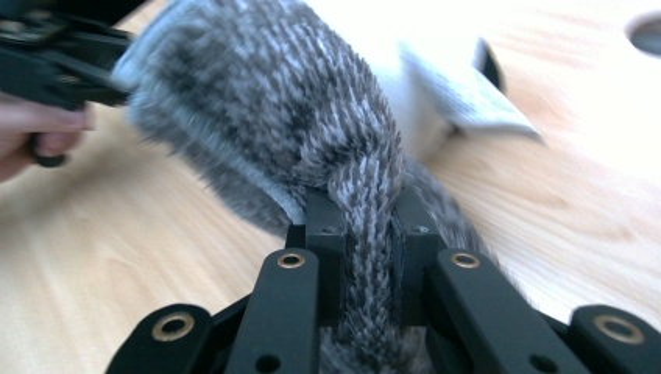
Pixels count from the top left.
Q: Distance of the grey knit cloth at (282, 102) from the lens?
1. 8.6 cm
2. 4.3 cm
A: 1.
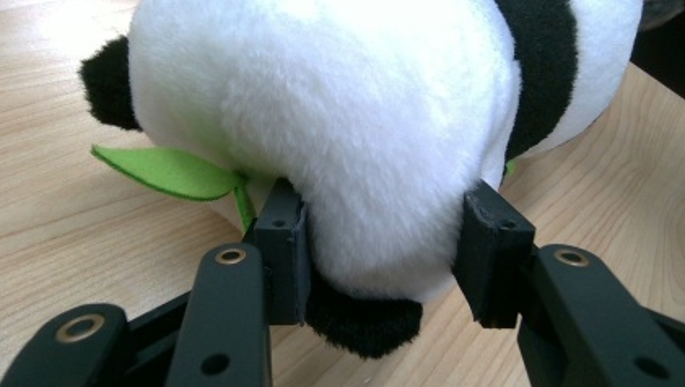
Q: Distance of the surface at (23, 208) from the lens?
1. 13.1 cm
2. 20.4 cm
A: 1.
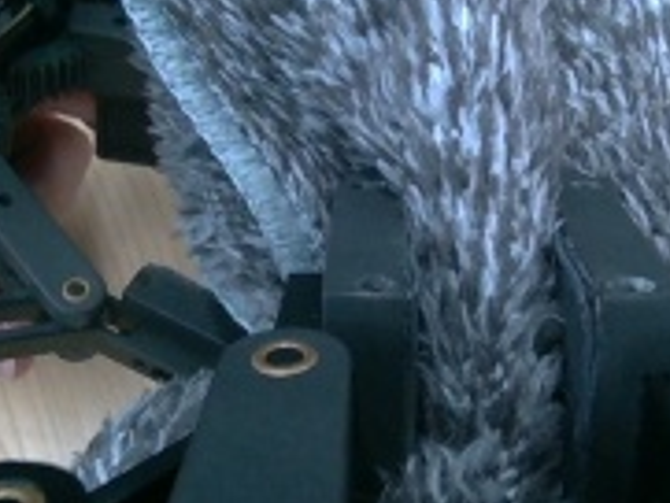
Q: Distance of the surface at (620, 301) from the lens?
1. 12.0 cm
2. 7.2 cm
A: 2.
